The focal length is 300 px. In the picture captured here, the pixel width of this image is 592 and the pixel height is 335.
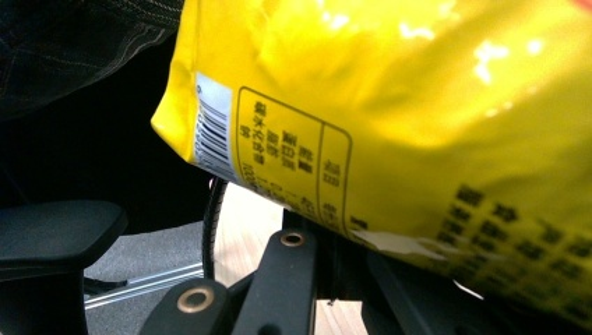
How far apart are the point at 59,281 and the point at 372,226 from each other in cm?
36.1

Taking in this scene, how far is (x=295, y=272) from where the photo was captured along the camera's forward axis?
0.210 ft

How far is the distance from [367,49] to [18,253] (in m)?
0.326

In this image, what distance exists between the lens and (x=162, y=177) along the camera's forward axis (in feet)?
3.401

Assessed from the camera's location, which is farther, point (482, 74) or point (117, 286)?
point (117, 286)

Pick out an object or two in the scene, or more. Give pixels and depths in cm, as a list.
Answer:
- black chair armrest (56, 231): 27.6 cm

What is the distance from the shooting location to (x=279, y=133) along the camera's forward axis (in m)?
0.062

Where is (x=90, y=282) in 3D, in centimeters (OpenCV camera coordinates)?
(-77.1, 43.3, 113.0)

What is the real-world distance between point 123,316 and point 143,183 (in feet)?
1.529

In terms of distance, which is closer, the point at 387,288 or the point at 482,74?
the point at 482,74

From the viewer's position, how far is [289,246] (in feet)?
0.239

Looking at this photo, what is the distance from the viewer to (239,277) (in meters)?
0.265

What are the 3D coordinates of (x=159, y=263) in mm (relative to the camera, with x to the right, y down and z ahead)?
(-562, 397, 1251)

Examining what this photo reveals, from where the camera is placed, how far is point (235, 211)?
35.5cm

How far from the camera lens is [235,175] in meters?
0.076

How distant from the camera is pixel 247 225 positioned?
0.328 meters

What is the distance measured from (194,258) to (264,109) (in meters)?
1.314

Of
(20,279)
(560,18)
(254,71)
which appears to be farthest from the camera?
(20,279)
